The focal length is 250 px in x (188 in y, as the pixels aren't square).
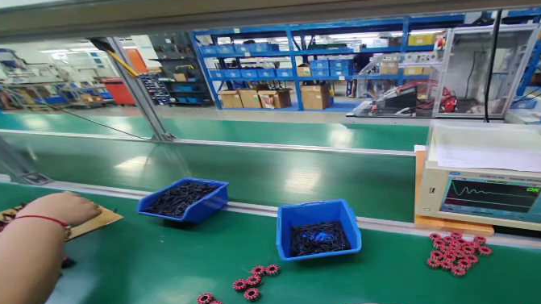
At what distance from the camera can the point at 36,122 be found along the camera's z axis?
789.5 centimetres

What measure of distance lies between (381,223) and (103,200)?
0.66 metres

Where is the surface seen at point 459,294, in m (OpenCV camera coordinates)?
(0.236, 0.240, 0.241)

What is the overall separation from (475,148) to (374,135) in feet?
2.95

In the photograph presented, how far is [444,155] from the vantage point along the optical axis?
0.37 metres

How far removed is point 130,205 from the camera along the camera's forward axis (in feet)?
2.25

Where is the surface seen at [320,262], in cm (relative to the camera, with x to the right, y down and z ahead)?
(7.1, 22.4, 35.5)

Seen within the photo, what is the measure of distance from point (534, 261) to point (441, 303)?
6.97 inches

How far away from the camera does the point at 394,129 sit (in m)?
1.15

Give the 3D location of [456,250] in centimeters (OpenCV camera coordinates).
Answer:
(27.8, 19.7, 30.4)

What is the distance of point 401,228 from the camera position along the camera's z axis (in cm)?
38.8

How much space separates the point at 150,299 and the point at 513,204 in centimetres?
56.3

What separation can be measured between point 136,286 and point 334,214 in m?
0.33

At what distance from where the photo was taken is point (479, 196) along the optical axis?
1.052 feet

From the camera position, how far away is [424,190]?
361mm

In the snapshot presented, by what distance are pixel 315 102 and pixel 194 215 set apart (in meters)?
4.65

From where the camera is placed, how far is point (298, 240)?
1.330 ft

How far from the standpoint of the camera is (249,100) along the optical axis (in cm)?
577.9
